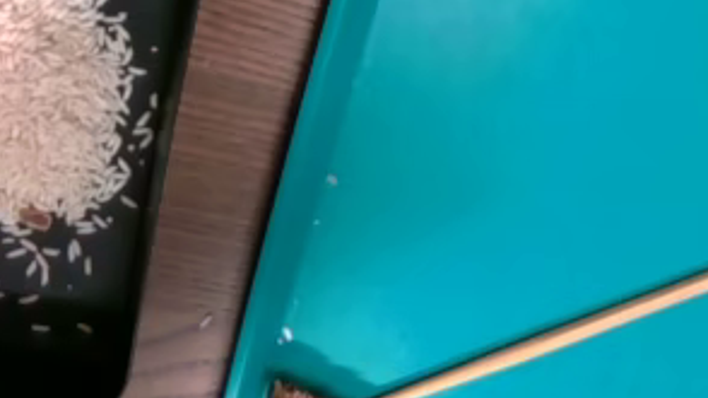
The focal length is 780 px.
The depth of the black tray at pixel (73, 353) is 29.5 centimeters.
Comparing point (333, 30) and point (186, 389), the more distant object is point (186, 389).
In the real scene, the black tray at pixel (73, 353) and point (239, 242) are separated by 7.3 centimeters, point to point.
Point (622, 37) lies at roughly 28.5 centimeters from the camera.
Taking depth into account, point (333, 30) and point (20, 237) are 13.3 centimeters apart.
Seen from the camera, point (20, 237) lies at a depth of 28.2 centimeters.
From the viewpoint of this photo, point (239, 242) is 29.5 centimeters away.
